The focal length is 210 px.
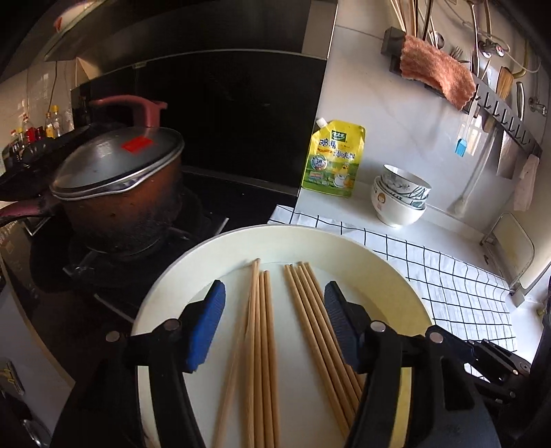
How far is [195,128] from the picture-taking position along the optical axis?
1.351ft

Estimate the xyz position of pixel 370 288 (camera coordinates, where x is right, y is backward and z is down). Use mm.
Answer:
(123, -246, 74)

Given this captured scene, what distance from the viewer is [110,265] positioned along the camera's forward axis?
0.209 m

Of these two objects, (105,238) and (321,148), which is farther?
(321,148)

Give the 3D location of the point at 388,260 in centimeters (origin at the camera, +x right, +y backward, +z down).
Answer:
(20.3, -33.7, 5.1)

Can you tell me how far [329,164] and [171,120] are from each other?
1.277ft

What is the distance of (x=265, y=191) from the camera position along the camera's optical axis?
0.450 metres

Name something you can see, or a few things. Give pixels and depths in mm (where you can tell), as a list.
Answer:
- plate (367, 275): 244 mm
- lidded pot (116, 186): 150 mm
- orange cloth (437, 70)
- yellow seasoning pouch (332, 159): 449 mm

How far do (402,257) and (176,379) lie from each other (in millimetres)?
399

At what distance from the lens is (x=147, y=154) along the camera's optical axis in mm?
177

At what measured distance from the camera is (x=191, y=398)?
0.445 feet

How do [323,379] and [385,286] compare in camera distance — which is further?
[385,286]

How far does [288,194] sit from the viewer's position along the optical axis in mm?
455

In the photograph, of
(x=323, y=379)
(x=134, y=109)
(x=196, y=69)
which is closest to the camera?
(x=323, y=379)

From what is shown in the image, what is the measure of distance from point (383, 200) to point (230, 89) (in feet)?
1.248

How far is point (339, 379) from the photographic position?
16.7 cm

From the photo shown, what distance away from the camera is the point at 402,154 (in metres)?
0.417

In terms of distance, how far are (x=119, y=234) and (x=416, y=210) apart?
0.487m
